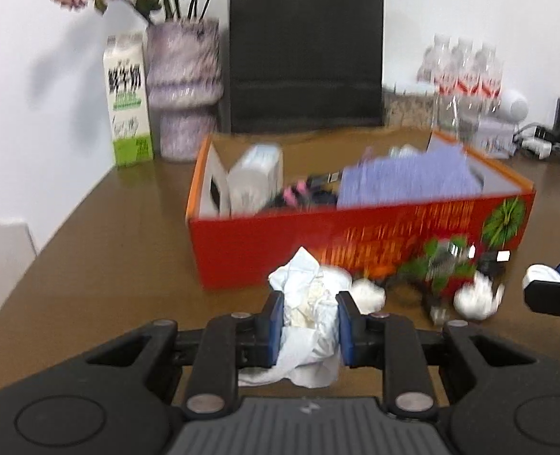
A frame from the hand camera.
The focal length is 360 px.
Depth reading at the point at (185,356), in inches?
3.7 inches
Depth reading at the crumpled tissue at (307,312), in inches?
5.6 inches
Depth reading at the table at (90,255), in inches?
13.7 inches
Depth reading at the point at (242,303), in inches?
11.1 inches
